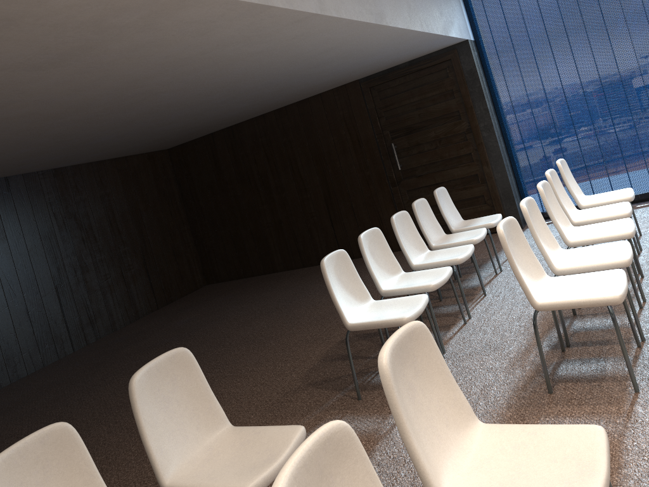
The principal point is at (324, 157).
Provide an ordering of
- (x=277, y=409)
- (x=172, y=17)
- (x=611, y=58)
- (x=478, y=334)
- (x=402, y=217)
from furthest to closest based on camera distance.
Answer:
1. (x=611, y=58)
2. (x=402, y=217)
3. (x=478, y=334)
4. (x=277, y=409)
5. (x=172, y=17)

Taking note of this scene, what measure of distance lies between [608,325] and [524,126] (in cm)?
377

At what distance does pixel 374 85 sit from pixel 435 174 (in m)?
1.47

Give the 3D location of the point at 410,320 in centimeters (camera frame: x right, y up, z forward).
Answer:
(52, -98, 336)

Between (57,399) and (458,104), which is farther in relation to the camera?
(458,104)

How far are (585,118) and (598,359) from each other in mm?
4116

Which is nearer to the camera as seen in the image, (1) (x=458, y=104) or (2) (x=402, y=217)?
(2) (x=402, y=217)

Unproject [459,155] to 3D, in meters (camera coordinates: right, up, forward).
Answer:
(1.76, 0.03, 7.22)

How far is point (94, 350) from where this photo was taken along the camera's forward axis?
23.3ft

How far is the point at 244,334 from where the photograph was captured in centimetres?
581

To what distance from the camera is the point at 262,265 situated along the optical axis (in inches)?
354

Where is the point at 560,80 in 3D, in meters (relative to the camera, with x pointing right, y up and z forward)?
(2.83, 0.93, 6.66)

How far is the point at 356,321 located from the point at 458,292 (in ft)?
6.19

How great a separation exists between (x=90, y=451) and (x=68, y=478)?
2.33m

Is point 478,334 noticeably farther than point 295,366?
No

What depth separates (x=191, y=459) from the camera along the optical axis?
2321mm

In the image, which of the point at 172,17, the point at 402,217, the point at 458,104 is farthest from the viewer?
the point at 458,104

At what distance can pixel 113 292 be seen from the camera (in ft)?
26.5

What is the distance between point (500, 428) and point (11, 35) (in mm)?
2587

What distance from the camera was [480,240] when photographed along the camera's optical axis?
4.98 meters

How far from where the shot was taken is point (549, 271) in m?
4.95

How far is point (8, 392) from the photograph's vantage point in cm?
626

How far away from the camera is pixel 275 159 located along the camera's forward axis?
8.58m
